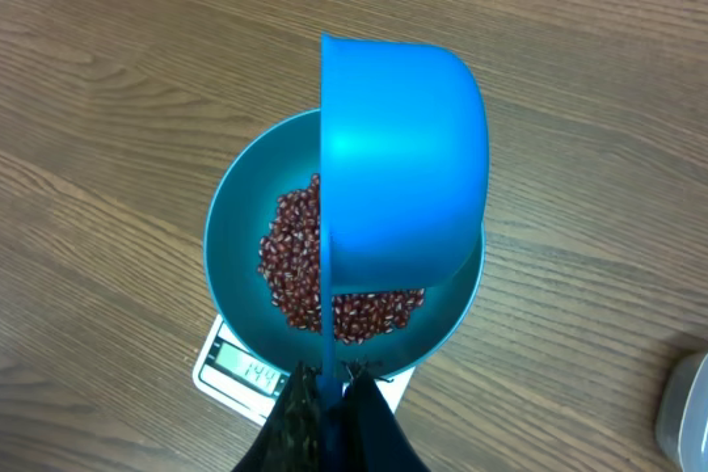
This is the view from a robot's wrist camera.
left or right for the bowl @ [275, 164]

Left.

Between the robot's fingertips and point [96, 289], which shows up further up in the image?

Point [96, 289].

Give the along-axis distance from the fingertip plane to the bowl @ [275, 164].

Approx. 22.0 cm.

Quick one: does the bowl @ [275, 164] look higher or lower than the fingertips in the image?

Higher.

